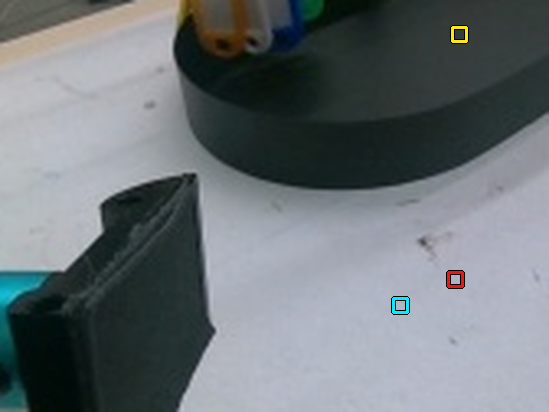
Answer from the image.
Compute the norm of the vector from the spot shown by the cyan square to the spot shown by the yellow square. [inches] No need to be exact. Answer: 8 inches
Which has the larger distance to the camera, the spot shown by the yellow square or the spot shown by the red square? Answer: The spot shown by the yellow square
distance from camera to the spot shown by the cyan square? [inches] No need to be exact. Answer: 9 inches
